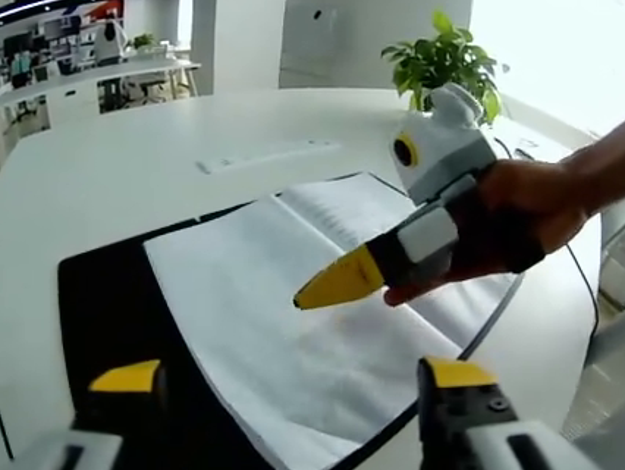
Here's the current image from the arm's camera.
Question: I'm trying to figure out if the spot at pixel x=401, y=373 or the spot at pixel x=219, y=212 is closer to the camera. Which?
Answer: spot at pixel x=401, y=373

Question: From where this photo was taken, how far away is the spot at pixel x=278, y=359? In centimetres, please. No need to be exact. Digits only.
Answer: 23

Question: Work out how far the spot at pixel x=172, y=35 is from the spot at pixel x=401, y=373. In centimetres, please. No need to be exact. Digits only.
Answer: 728

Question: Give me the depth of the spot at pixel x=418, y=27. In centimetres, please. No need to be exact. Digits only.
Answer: 219

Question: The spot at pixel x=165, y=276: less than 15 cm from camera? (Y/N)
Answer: N

